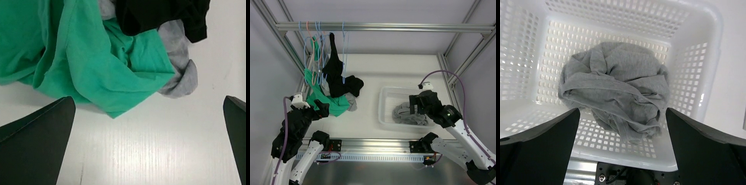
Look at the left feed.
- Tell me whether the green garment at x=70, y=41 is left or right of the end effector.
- left
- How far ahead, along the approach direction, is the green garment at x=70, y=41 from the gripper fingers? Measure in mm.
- 83 mm
